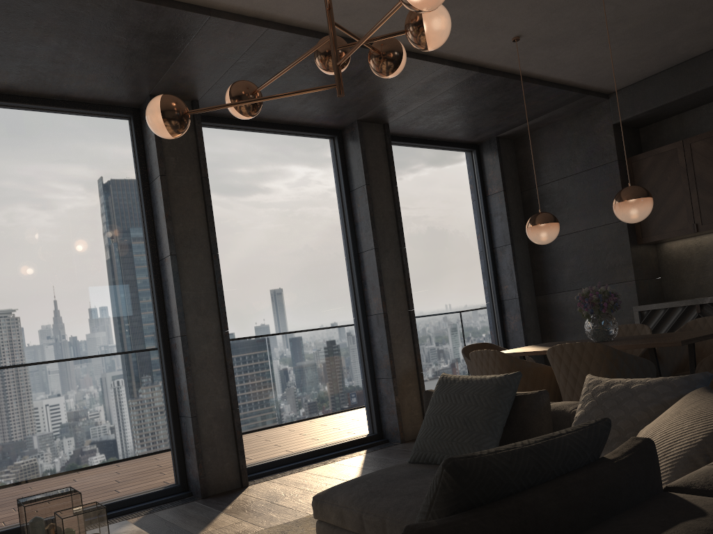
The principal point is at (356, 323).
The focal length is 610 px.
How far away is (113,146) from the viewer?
465 centimetres

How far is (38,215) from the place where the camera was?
430 centimetres

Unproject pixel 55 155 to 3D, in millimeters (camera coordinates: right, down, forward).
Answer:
(-2158, -1205, 4405)

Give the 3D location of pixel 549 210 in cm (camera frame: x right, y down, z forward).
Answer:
(211, -124, 671)

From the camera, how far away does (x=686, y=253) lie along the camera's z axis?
19.9 ft

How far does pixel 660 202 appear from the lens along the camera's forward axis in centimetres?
588

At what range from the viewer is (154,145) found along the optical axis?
4562mm

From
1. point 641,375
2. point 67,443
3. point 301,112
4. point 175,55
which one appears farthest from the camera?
point 301,112

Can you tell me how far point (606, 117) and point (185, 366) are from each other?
4.68 metres

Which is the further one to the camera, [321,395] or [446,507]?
[321,395]

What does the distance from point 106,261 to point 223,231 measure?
38.5 inches

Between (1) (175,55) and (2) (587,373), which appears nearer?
(2) (587,373)

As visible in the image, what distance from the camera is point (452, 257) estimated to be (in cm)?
664

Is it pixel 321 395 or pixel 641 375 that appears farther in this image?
pixel 321 395

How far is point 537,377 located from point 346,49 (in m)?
2.22

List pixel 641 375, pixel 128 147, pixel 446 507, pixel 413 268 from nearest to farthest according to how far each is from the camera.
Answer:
pixel 446 507, pixel 641 375, pixel 128 147, pixel 413 268

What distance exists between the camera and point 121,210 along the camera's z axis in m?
4.64

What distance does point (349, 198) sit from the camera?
230 inches

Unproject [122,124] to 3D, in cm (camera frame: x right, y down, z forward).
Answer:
(-179, -153, 471)

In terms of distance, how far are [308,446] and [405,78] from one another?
3.17 meters

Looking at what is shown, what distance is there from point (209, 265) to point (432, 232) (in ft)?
8.81

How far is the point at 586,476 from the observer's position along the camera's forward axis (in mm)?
1314

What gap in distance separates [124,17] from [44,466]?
2.92 metres
